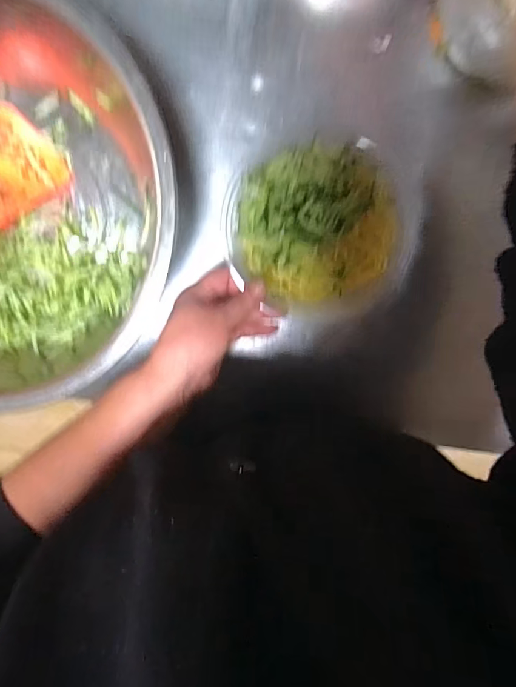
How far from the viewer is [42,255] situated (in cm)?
45.0

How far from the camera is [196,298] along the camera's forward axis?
14.08 inches

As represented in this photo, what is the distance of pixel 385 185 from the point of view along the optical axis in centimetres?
38.1

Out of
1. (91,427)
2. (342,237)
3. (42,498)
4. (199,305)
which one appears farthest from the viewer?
(342,237)

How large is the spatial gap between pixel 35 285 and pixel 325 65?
1.188 feet

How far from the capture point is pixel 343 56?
413mm

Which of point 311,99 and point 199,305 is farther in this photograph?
point 311,99

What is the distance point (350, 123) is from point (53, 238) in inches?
12.65

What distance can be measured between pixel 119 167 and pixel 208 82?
0.120 metres

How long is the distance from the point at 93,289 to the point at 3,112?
18.0 centimetres

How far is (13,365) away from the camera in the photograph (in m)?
0.432

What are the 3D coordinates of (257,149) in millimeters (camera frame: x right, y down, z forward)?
(0, -191, 426)

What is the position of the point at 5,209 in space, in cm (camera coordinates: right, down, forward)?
(-23.0, -12.2, 39.8)

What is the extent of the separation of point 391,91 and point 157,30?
0.761 ft

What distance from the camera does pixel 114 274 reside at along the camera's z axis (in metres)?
0.441

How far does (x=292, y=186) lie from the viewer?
0.369m

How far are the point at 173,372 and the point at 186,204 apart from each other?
0.197 meters

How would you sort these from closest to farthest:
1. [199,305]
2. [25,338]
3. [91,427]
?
[91,427] < [199,305] < [25,338]

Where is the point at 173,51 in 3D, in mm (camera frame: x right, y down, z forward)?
(-82, -283, 421)

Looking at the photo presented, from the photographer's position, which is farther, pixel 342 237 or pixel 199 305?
pixel 342 237

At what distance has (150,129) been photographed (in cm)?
31.7

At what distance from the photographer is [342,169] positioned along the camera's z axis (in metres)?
0.364

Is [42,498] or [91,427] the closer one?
[42,498]
